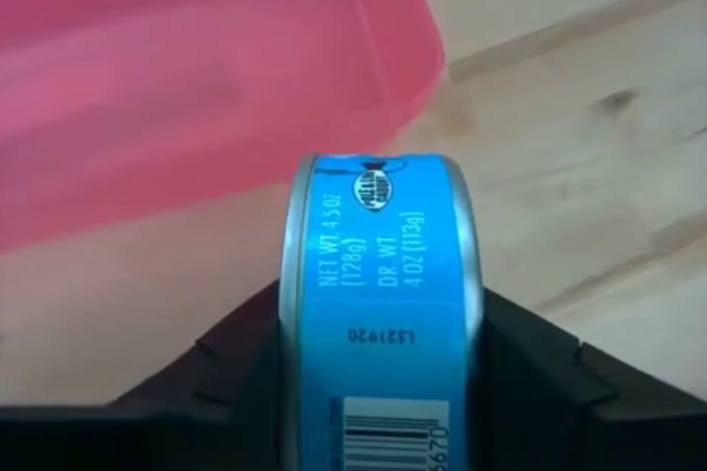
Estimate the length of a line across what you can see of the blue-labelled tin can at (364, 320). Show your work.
True size ≈ 3.2 cm
Edges: (279, 320), (481, 320)
Size in pixels = 481 - 279 = 202 px
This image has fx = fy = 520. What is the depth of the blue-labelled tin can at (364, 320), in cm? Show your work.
Distance = focal length · true size / size in pixels = 520 · 3.2 / 202 = 8.2 cm
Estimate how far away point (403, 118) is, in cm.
23.9
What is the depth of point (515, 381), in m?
0.075
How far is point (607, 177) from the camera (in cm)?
23.1
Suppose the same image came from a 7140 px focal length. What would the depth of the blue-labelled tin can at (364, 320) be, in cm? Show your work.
Distance = focal length · true size / size in pixels = 7140 · 3.2 / 202 = 113.1 cm
